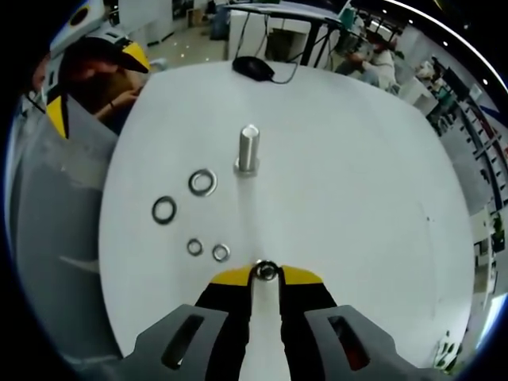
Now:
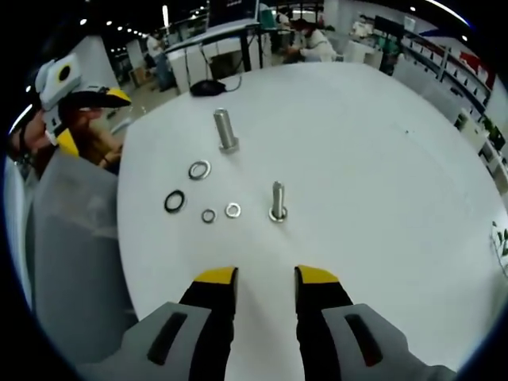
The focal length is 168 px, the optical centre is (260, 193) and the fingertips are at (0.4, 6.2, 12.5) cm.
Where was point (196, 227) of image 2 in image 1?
[178, 254]
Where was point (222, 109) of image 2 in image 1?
[254, 132]
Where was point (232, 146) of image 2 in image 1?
[249, 171]
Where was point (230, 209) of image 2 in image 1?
[219, 251]
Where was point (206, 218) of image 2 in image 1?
[191, 249]
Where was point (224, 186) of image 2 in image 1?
[222, 217]
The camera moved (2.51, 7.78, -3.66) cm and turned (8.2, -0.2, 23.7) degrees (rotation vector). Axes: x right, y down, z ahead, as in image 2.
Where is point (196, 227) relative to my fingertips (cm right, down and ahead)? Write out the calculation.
Same point in image 1: (178, 254)
Lens distortion: too large to triangulate
Estimated depth ≈ 18.6 cm
Right of the camera ≈ -7.5 cm
Down from the camera ≈ 4.0 cm
Offset = (right, down, depth) − fingertips = (-7.5, 4.0, 18.6) − (0.4, 6.2, 12.5) = (-7.9, -2.2, 6.1) cm
Between the fingers? no
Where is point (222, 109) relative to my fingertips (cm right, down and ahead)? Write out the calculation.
Same point in image 1: (254, 132)
Lens distortion: too large to triangulate
Estimated depth ≈ 19.7 cm
Right of the camera ≈ -4.9 cm
Down from the camera ≈ -11.0 cm
Offset = (right, down, depth) − fingertips = (-4.9, -11.0, 19.7) − (0.4, 6.2, 12.5) = (-5.3, -17.2, 7.2) cm
Between the fingers? no
